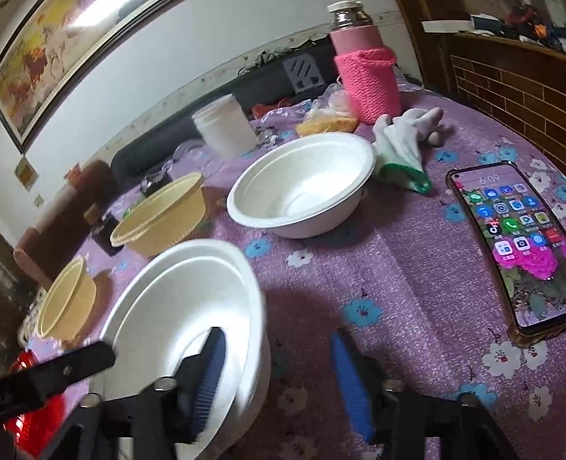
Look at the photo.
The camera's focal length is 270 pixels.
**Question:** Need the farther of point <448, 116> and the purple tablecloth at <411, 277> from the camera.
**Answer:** Point <448, 116>.

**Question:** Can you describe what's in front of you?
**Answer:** I'm looking at a table with a purple floral covering, with white bowls and yellowish ones on its left side and my dark gripper fingers at the bottom of the view. A phone with its screen lit lies on the right, and a pink tumbler, a pair of light-coloured gloves and a white cup are towards the back. Behind the table there are dark seats and a framed picture on the wall.

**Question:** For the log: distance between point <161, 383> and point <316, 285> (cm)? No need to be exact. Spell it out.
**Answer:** Thirteen centimetres.

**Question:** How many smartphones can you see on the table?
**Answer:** I can see one smartphone on the table.

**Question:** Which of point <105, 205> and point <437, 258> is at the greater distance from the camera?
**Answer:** Point <105, 205>.

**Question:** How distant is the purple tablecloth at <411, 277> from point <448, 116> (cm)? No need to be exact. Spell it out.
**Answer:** Twenty-four centimetres.

